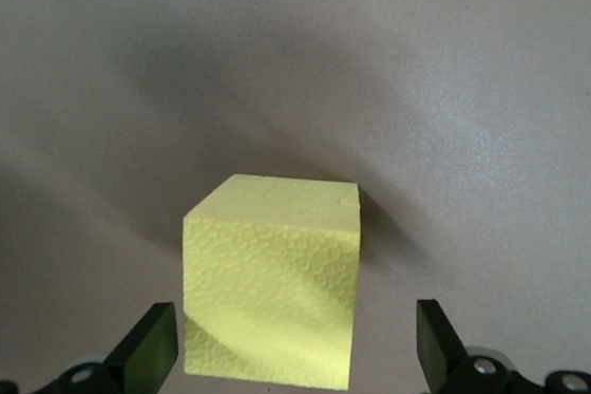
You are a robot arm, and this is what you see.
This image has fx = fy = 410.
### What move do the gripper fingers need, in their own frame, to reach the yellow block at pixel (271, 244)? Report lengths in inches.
0.3 inches left, then 1.4 inches up, then 1.1 inches back

